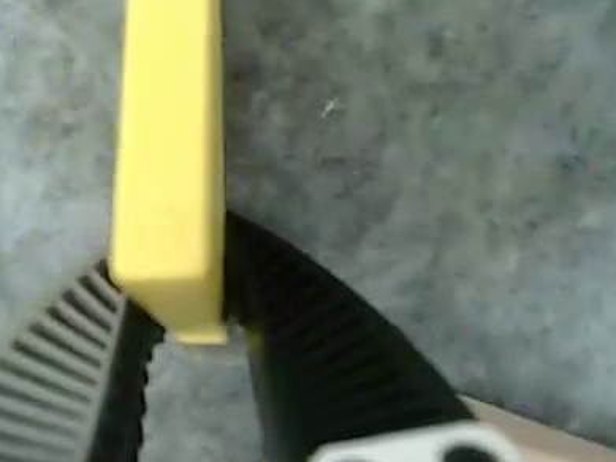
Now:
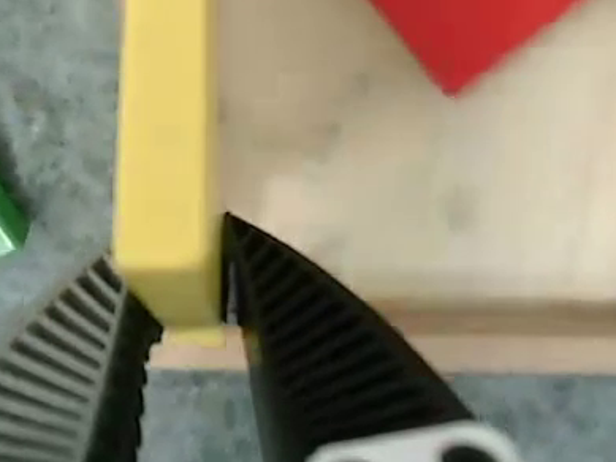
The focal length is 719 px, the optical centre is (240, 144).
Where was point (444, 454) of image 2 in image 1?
on the gripper
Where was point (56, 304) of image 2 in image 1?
on the gripper
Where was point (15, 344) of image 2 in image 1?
on the gripper
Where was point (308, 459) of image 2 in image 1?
on the gripper
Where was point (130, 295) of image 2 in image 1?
on the gripper
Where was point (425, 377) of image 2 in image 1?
on the gripper
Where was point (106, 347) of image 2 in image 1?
on the gripper
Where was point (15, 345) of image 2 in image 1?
on the gripper
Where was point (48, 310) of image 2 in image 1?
on the gripper
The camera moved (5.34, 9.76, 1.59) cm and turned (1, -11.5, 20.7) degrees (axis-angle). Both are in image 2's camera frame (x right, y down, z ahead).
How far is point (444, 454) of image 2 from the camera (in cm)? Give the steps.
In image 1: it moves with the camera, so can't triangulate
Estimated depth ≈ 7.4 cm
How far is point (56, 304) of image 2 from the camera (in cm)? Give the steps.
In image 1: it moves with the camera, so can't triangulate
Estimated depth ≈ 10.3 cm
